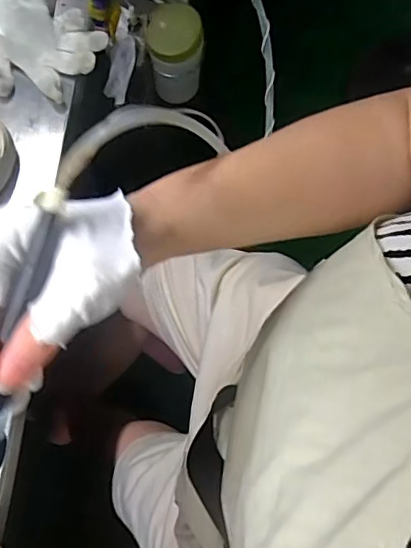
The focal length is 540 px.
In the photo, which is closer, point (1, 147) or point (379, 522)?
point (379, 522)

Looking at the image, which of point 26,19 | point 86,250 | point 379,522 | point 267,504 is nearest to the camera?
point 379,522

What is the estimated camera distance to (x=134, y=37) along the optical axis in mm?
689

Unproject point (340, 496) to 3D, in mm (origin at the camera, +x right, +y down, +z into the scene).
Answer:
(53, 89, 236)

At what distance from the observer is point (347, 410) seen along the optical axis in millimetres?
252

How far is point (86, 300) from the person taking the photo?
0.232 m

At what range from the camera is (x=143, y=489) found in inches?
24.98

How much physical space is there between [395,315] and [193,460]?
0.790 feet

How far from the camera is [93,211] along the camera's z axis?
0.844 feet

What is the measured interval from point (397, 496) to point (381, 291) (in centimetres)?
8.4

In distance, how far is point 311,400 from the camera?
27.2 cm

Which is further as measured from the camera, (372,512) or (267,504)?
(267,504)

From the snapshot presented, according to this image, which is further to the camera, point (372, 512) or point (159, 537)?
point (159, 537)

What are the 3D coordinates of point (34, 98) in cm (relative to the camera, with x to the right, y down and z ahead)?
(-19.8, -20.4, 58.8)

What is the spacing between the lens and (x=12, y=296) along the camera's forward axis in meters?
0.242

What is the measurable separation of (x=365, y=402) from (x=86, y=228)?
0.145 metres

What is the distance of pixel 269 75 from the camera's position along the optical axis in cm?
50.5

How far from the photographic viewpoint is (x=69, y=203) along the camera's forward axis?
0.864 ft

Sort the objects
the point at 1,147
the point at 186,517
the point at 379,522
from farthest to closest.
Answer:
the point at 1,147 > the point at 186,517 > the point at 379,522

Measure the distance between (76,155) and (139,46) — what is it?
20.69 inches

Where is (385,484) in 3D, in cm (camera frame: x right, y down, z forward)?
(6.7, 7.9, 22.3)

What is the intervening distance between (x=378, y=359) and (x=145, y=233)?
0.119 m

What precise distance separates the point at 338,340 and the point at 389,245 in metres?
0.051
